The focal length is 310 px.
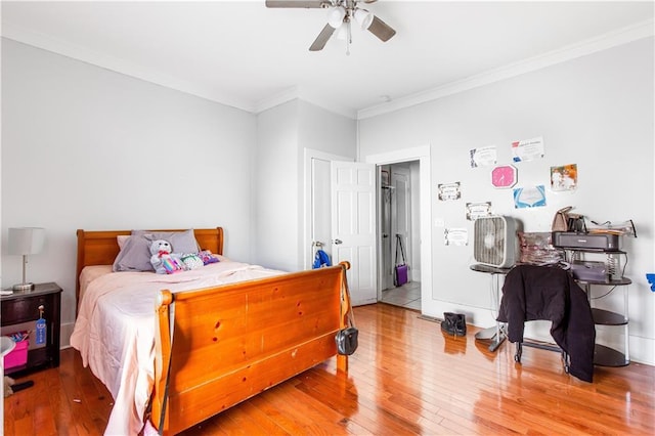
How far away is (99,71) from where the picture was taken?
3207mm

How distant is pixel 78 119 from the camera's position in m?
3.09

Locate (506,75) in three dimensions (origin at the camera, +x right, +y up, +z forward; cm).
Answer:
(195, 156, 343)

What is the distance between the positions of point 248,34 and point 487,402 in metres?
3.48

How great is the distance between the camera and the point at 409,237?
6270 mm

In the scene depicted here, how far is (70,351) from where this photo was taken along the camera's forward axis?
292cm

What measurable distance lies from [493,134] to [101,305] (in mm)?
3960

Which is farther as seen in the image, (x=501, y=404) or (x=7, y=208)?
(x=7, y=208)

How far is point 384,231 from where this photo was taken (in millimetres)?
5484

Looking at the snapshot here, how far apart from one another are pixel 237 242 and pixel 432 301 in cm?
270

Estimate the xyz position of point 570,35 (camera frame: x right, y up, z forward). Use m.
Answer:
(2.20, 1.66, 2.84)

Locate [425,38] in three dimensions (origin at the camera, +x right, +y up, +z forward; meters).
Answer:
(0.90, 1.65, 2.88)

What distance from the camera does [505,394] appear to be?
219 centimetres

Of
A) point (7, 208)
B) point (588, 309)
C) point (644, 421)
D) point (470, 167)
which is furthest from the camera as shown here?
point (470, 167)

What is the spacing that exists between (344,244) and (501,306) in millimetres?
2104

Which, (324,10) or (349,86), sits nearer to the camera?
(324,10)

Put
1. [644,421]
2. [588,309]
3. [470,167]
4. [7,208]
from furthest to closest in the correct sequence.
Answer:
[470,167] → [7,208] → [588,309] → [644,421]

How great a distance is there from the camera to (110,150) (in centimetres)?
327

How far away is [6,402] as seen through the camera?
2.08 metres

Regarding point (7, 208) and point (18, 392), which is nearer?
point (18, 392)

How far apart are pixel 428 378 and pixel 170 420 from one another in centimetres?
179

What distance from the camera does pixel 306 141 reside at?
13.4 feet

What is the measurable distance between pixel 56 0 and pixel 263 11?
157 centimetres
